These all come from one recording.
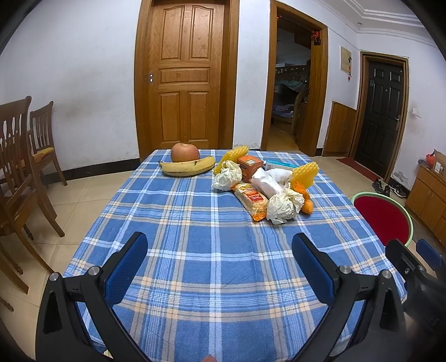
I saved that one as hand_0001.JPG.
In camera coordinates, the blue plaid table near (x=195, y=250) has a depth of 224 mm.
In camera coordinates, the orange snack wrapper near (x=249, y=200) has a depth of 300 mm.
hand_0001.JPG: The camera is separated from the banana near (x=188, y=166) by 389 mm.
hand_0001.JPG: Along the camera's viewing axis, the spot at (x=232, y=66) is 1381 mm out.
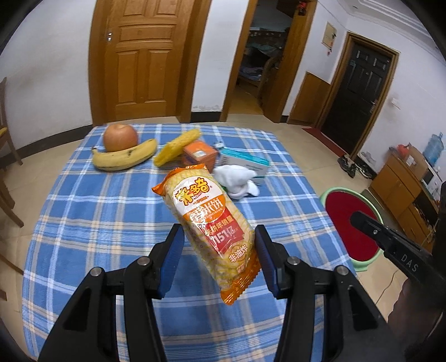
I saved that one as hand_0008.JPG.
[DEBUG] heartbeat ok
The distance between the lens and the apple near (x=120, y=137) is 270 mm.
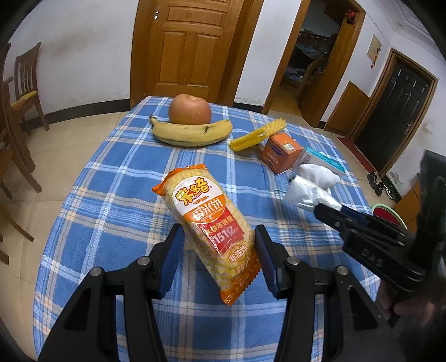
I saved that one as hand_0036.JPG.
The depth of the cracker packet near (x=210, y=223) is 107 mm.
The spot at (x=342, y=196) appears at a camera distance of 277 mm.
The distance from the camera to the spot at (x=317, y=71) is 2357 mm.
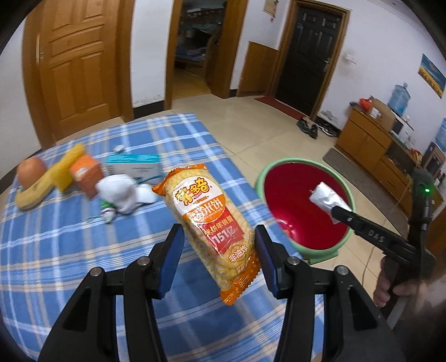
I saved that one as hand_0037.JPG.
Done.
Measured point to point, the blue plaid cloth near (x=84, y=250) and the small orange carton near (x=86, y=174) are 105 mm apart.
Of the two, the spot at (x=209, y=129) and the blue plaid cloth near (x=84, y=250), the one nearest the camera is the blue plaid cloth near (x=84, y=250).
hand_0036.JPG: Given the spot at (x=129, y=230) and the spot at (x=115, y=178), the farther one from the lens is the spot at (x=115, y=178).
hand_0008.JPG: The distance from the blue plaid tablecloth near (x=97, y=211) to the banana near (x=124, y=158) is 105 mm.
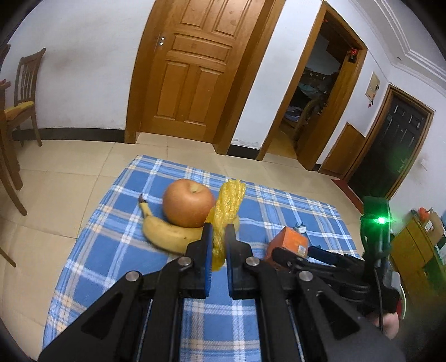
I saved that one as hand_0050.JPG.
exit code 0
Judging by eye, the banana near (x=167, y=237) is 189 mm from the camera.
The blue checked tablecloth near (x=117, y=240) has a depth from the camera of 186 mm.
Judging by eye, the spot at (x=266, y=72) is 1215 mm from the camera.
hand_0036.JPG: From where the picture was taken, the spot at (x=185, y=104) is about 250 mm away.
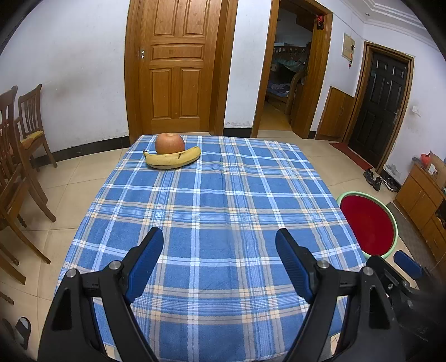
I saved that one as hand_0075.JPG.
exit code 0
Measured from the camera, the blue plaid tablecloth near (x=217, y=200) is 325 mm away.
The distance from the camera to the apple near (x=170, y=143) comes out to 384 mm.
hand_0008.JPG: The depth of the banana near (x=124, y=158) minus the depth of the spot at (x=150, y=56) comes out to -909 mm.
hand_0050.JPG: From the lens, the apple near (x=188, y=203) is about 206 mm away.
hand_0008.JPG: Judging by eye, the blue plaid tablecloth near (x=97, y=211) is 210 mm from the camera.
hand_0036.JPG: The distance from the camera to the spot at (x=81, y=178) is 180 mm.
